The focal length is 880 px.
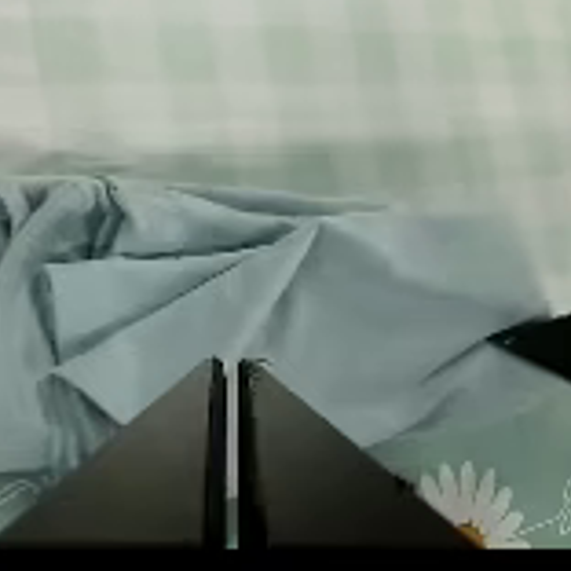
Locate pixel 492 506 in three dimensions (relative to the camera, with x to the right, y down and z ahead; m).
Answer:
(0.140, 0.151, 0.611)

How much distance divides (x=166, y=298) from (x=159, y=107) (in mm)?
116

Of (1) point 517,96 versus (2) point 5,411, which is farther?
(1) point 517,96

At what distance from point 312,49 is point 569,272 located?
0.901 feet

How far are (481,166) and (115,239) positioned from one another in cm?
30.7

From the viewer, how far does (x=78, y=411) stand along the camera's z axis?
46.4 centimetres

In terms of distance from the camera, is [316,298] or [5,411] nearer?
[5,411]

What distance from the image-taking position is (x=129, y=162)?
50.6cm

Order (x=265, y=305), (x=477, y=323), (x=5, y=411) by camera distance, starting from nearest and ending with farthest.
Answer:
(x=5, y=411) → (x=265, y=305) → (x=477, y=323)

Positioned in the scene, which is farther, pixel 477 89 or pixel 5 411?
pixel 477 89

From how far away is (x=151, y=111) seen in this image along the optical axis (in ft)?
1.70

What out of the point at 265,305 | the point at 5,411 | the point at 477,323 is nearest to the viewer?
the point at 5,411

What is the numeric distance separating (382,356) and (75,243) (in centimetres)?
22.0

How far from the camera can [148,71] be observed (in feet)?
1.72

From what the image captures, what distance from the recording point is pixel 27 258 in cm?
46.3

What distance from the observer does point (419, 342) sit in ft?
1.98

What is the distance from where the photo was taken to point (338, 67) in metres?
0.61

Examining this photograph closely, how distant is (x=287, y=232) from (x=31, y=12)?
0.20 meters

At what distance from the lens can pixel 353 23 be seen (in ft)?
2.04

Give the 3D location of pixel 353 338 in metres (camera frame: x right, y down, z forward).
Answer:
(0.044, 0.034, 0.575)

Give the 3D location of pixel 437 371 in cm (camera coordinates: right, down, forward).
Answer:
(10.4, 5.9, 61.3)

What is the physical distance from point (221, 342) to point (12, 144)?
0.533 feet

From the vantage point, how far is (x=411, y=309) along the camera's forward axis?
605 millimetres
